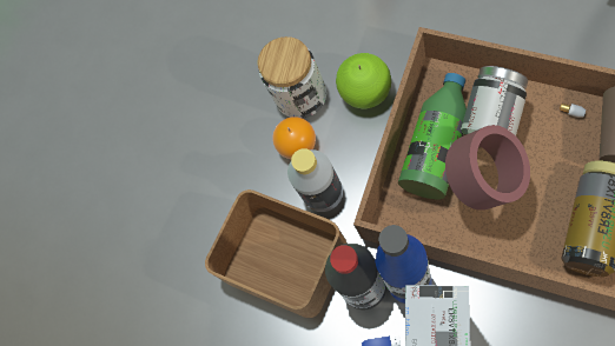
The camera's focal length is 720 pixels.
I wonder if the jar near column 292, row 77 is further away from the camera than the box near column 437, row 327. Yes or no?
yes
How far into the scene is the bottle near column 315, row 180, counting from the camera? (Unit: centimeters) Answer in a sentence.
The bottle near column 315, row 180 lies at roughly 92.4 centimeters from the camera.
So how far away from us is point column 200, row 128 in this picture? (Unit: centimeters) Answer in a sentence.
Point column 200, row 128 appears at a camera distance of 110.3 centimeters.
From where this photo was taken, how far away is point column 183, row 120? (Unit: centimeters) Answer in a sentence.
Point column 183, row 120 is at a depth of 111.3 centimeters.
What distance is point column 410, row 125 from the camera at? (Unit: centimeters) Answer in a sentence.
In this image, the depth of point column 410, row 125 is roughly 103.2 centimeters.
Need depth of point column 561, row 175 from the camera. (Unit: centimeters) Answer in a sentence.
Point column 561, row 175 is at a depth of 96.1 centimeters.
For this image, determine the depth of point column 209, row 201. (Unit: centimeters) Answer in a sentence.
Judging by eye, point column 209, row 201 is 106.0 centimeters from the camera.
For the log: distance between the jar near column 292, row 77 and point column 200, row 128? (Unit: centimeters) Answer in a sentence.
The jar near column 292, row 77 and point column 200, row 128 sit about 20.4 centimeters from each other.
